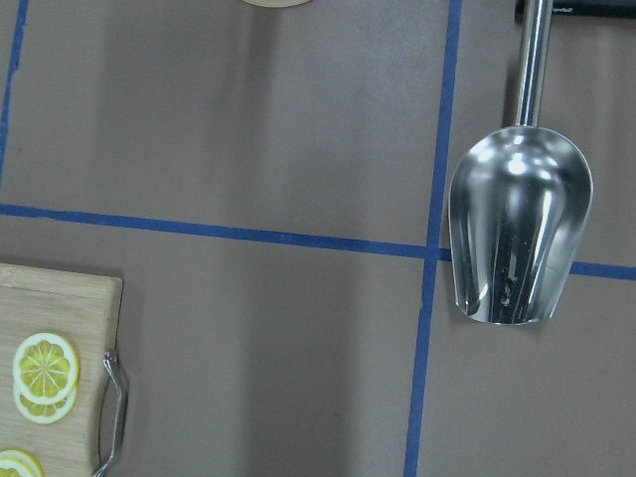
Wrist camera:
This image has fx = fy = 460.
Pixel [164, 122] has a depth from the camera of 41 cm.
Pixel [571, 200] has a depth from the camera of 32 cm.
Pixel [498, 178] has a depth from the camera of 33 cm.
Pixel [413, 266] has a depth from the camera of 37 cm.
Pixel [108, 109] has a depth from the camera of 42 cm.
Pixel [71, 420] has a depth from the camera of 38 cm.
